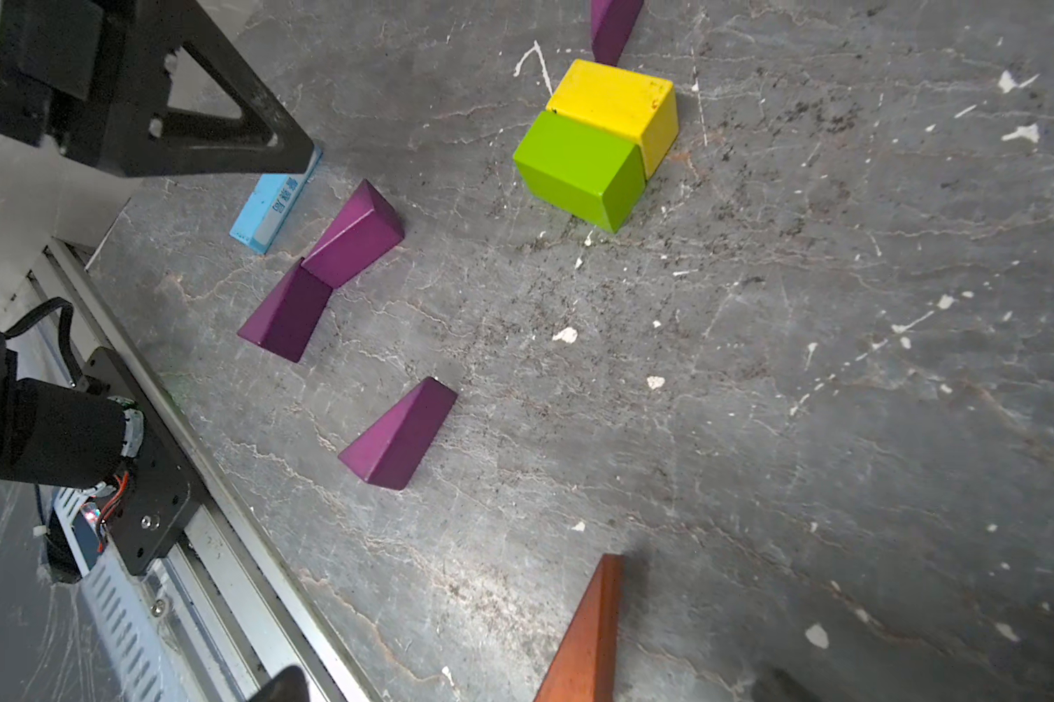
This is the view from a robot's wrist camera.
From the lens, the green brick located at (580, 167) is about 22.7 centimetres away.
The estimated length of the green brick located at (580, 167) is 6.6 centimetres.
